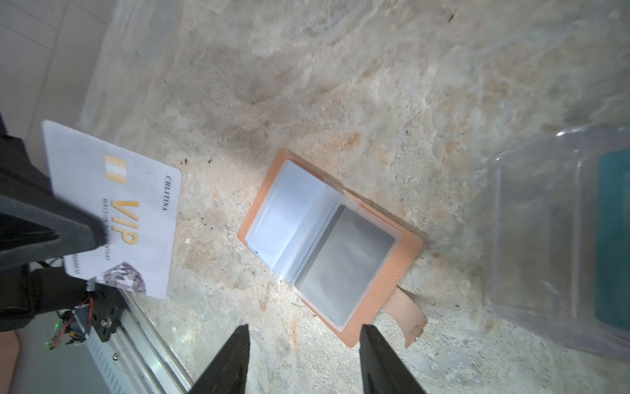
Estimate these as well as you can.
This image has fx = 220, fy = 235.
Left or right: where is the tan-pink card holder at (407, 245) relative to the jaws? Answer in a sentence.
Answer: In this image, the tan-pink card holder at (407, 245) sits on the gripper's right.
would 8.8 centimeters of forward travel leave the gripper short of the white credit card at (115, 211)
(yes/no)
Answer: no
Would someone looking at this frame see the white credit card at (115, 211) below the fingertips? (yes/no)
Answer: No.
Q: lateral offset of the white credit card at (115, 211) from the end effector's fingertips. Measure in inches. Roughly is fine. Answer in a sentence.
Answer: In the left-right direction, the white credit card at (115, 211) is displaced from the claw by 4 inches left.
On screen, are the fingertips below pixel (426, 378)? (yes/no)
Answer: No.
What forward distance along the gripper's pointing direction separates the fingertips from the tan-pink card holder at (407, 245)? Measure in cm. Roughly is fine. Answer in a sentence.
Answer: The forward distance from the fingertips along the tool axis to the tan-pink card holder at (407, 245) is 9 centimeters.
